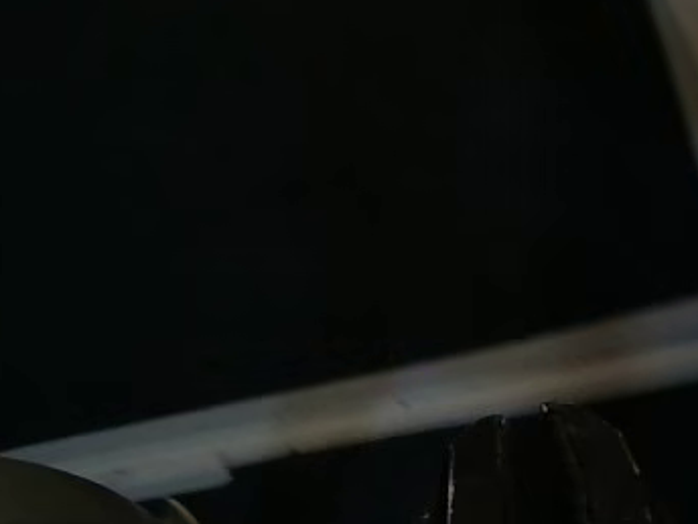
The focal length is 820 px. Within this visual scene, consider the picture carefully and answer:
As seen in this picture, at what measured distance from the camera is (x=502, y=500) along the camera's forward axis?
0.273ft

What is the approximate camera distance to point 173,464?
799 millimetres

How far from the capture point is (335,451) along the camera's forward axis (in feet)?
2.450

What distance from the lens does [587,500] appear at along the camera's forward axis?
8.1 centimetres

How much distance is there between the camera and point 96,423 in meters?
0.864

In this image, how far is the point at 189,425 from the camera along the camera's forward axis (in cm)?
81.4

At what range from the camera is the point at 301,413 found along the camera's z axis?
77.9cm

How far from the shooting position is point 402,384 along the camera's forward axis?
2.480 ft
